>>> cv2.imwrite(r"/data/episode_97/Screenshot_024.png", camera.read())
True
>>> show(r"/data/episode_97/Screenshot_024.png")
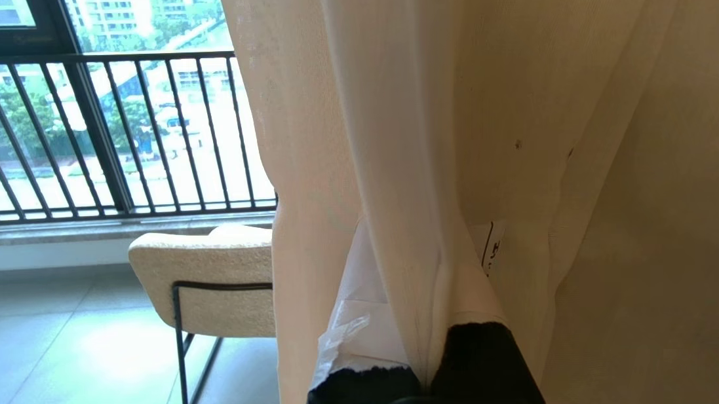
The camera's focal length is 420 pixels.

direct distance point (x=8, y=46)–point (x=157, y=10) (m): 0.62
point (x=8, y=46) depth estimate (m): 1.73
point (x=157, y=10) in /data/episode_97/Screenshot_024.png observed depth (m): 1.73
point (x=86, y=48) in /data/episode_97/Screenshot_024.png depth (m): 1.78
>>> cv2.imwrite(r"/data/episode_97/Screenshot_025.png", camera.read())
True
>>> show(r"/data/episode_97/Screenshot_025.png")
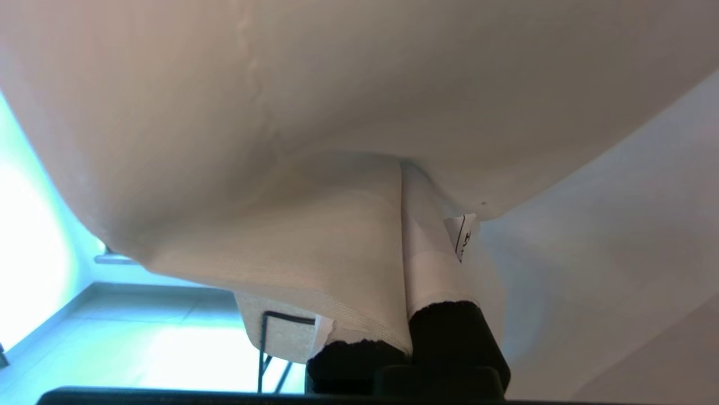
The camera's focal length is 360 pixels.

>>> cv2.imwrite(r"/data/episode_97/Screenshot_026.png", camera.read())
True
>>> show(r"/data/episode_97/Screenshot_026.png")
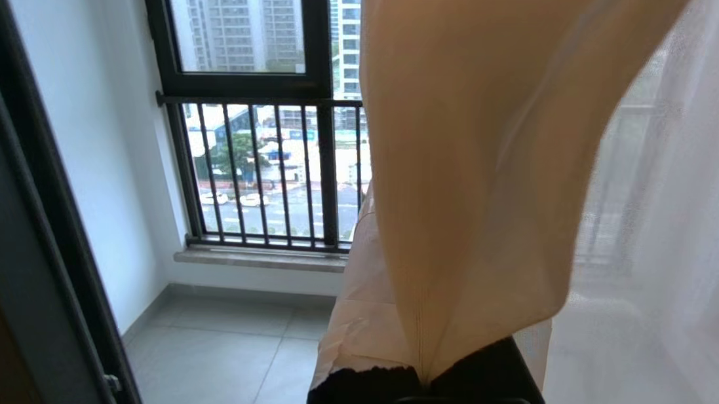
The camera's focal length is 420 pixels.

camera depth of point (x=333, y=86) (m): 1.89
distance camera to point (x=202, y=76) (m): 1.93
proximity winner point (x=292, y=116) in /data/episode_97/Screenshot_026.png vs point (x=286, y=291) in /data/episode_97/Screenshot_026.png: point (x=292, y=116) in /data/episode_97/Screenshot_026.png
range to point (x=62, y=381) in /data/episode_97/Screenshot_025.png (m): 1.78
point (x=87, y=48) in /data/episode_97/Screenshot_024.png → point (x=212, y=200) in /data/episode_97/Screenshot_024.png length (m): 0.84
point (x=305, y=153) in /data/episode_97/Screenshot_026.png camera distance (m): 2.05
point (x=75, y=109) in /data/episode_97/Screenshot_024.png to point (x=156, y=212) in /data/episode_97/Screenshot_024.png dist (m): 0.59
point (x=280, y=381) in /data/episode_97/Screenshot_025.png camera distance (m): 1.76
